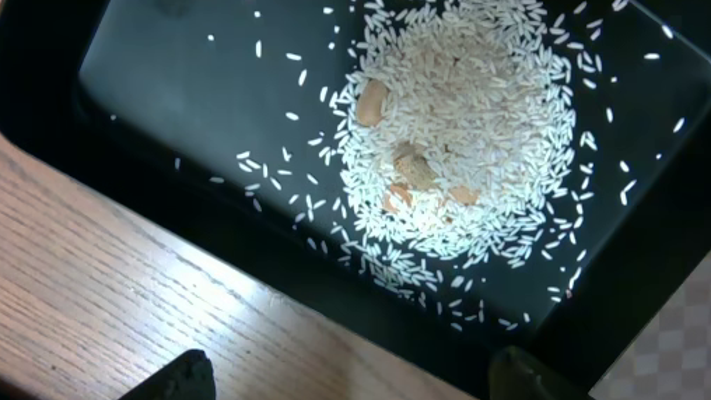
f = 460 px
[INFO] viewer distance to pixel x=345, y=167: 208 mm
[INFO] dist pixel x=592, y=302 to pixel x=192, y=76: 210 mm
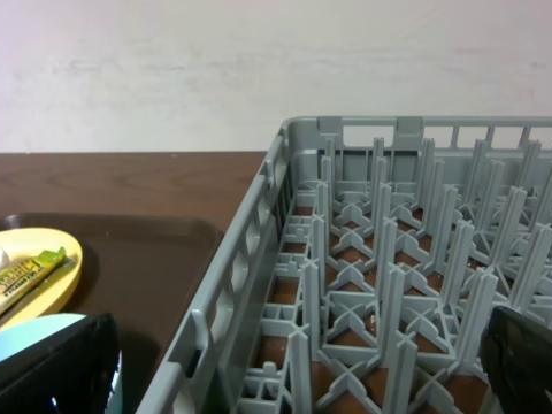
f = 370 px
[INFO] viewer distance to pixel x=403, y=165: 441 mm
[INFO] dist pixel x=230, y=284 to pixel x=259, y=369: 67 mm
